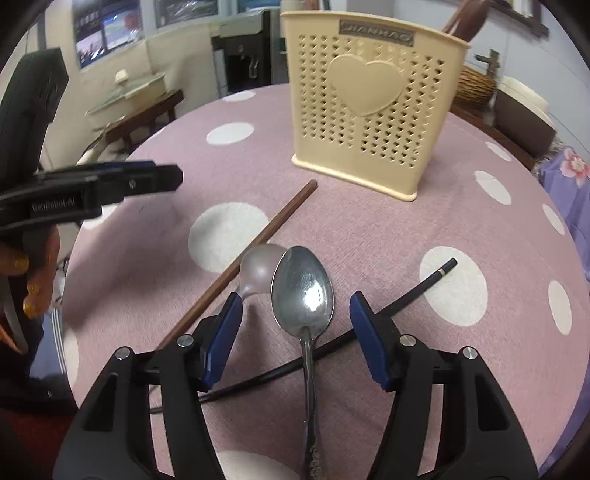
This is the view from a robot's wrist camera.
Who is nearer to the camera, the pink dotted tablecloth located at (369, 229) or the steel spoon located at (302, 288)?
Looking at the pink dotted tablecloth located at (369, 229) and the steel spoon located at (302, 288), what sits nearer the lens is the steel spoon.
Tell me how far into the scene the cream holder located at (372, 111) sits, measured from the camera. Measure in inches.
The camera sees the cream holder located at (372, 111) at a depth of 5.9 in.
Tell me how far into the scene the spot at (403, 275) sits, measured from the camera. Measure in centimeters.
Looking through the camera, the spot at (403, 275) is about 14.8 cm away.
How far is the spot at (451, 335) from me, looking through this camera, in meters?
The spot at (451, 335) has a depth from the camera of 0.118 m.
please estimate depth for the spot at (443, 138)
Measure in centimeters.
The spot at (443, 138) lies at roughly 29.6 cm from the camera.
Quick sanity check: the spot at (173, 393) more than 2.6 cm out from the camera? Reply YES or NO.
YES
